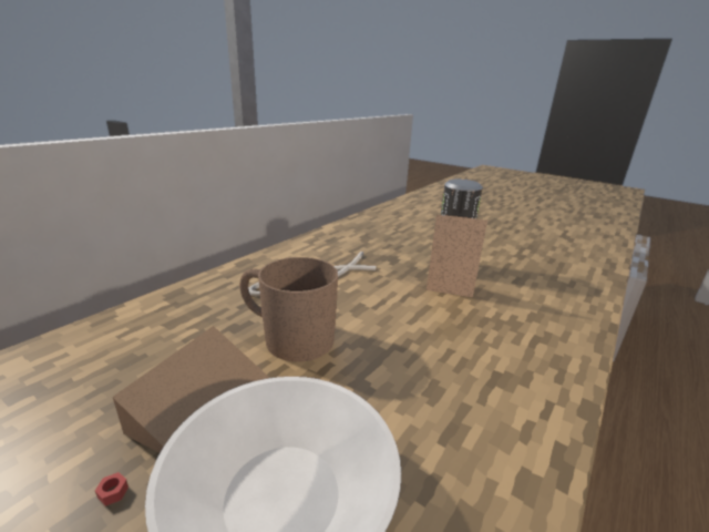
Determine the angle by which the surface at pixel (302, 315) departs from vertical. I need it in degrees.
1
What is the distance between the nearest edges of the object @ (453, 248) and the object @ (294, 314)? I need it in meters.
0.16
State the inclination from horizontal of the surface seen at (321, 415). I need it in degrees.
45
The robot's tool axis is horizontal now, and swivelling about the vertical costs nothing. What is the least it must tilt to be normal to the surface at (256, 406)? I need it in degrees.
44
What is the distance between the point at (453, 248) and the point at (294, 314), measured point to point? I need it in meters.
0.24
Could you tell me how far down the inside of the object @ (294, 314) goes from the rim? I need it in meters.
0.08
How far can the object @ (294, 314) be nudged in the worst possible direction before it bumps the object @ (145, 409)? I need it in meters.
0.03
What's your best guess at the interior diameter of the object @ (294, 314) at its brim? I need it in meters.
0.08
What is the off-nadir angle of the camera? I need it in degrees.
65
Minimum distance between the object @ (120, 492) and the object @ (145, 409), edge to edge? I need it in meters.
0.03
